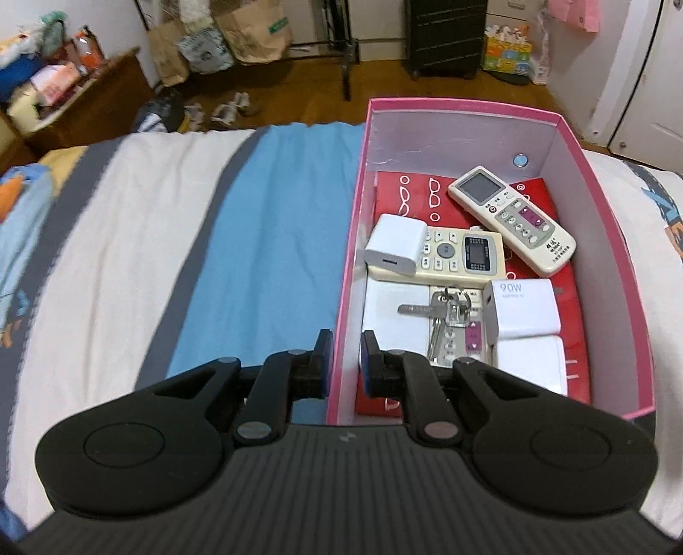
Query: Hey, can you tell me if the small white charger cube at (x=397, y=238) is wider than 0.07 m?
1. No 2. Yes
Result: 1
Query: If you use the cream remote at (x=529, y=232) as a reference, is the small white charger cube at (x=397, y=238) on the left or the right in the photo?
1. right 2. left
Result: 2
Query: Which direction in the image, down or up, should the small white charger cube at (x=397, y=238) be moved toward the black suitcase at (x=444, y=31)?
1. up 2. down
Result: 1
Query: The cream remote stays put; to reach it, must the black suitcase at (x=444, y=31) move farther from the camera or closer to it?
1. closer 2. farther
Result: 1
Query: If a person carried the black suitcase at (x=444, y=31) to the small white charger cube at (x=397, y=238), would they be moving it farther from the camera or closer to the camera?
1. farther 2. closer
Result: 2
